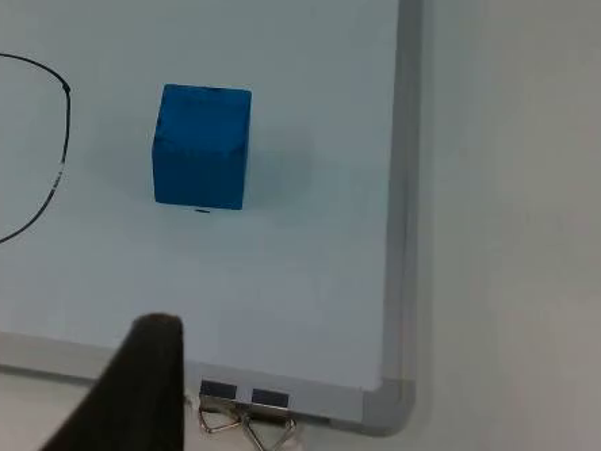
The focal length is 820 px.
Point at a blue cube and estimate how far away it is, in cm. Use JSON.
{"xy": [203, 146], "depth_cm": 43.1}
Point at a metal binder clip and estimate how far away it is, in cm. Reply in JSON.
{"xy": [247, 421], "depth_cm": 38.9}
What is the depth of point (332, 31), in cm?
56.4
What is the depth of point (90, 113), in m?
0.52
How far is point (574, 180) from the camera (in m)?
0.48
